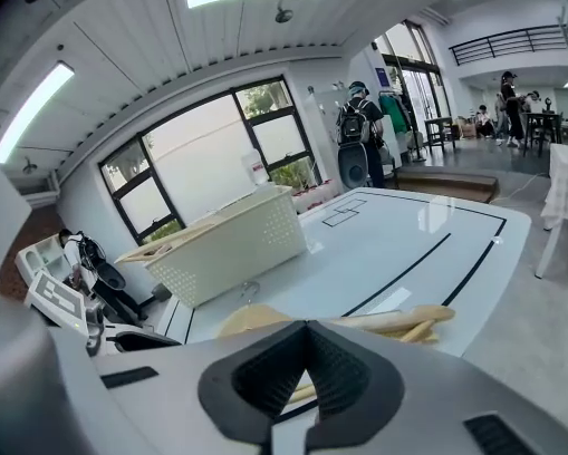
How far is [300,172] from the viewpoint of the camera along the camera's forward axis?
3117 mm

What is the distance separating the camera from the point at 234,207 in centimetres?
54.1

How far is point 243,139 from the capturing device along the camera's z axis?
2.749 metres

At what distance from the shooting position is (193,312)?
348 millimetres

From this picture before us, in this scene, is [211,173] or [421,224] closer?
[421,224]

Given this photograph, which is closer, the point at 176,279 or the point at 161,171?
the point at 176,279

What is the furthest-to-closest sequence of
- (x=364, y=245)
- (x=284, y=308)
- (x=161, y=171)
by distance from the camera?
(x=161, y=171) → (x=364, y=245) → (x=284, y=308)

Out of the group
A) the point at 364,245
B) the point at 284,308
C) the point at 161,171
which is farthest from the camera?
the point at 161,171

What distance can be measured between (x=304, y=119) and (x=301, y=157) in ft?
2.239

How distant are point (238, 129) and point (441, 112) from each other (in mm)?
6077

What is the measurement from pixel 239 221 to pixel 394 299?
0.285 metres

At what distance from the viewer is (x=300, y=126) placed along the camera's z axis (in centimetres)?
286.0

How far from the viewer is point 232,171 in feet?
9.339

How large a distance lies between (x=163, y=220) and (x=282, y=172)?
89.99 inches

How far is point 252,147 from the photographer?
2808 mm

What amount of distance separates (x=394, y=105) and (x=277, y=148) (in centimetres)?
242.5

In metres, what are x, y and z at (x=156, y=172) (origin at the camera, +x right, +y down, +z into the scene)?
(-2.157, -0.940, 2.514)

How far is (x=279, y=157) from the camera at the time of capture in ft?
9.742

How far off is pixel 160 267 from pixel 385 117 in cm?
353.4

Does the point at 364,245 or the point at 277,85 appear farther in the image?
the point at 277,85

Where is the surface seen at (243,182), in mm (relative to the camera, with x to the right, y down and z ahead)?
(-710, -791, 2938)

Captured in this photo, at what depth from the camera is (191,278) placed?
12.87 inches

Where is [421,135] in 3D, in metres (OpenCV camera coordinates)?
(2.981, -2.149, 2.809)
